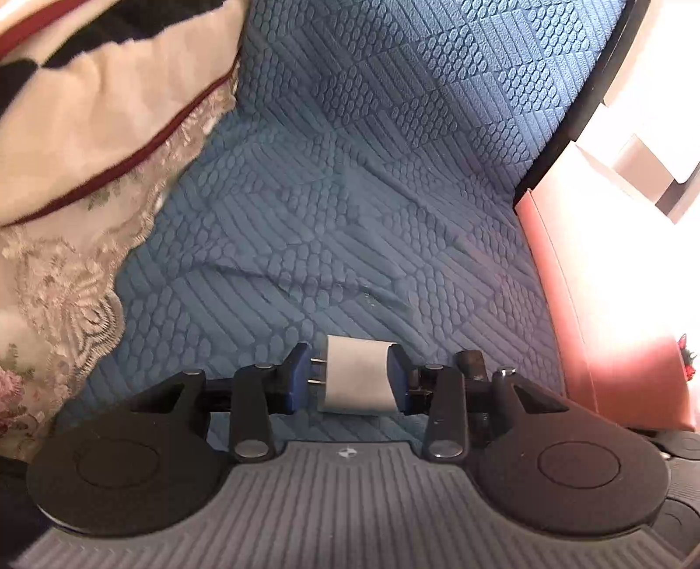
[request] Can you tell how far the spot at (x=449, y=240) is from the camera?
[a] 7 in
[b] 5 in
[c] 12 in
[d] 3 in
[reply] c
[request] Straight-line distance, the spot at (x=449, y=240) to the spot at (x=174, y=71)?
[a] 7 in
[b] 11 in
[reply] b
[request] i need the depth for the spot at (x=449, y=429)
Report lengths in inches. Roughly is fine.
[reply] 3 in
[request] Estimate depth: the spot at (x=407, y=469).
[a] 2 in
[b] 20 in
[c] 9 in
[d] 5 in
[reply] a
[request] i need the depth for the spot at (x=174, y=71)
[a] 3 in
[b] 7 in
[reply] b
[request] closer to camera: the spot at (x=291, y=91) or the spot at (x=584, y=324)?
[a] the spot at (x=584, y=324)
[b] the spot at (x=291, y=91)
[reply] a
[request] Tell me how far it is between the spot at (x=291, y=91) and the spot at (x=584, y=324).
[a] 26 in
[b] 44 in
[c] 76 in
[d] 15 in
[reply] d
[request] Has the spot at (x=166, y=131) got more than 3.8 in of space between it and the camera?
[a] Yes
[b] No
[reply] a
